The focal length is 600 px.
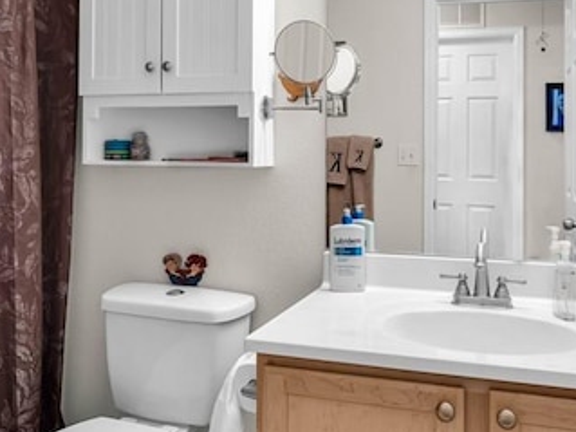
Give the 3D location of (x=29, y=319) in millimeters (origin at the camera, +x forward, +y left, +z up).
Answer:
(1867, 765, -300)

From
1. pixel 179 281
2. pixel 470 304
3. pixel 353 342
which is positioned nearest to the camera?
pixel 353 342

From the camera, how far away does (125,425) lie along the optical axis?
1736mm

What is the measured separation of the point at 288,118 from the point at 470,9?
621mm

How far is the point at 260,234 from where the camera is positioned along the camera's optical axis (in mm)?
1884

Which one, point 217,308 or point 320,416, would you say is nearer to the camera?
point 320,416

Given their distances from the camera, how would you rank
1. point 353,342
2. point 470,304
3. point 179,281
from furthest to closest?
1. point 179,281
2. point 470,304
3. point 353,342

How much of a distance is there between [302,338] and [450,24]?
3.20 ft

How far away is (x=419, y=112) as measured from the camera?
5.56 feet

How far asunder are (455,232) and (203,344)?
2.62ft

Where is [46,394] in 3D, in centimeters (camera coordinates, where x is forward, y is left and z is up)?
(210, 80, -59)

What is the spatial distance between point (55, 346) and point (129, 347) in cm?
40

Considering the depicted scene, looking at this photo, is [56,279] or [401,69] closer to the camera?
[401,69]

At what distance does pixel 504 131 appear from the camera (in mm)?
1624

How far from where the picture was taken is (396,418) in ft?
4.00

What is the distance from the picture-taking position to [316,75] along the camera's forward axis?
1625mm

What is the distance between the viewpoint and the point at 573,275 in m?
1.48

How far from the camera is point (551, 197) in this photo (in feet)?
5.27

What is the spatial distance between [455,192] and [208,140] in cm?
81

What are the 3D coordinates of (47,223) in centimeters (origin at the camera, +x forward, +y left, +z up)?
(206, 80, -2)

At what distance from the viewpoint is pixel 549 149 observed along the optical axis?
160 cm

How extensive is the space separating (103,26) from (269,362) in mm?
1185
